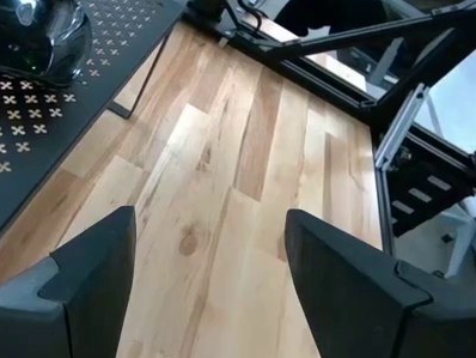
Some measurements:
the glossy black mini shaped plate at (11, 25) L/R: left
Fingers up or down in cam image for the glossy black mini shaped plate at (11, 25): up
the glossy black mini shaped plate at (11, 25) camera distance: 0.218 metres
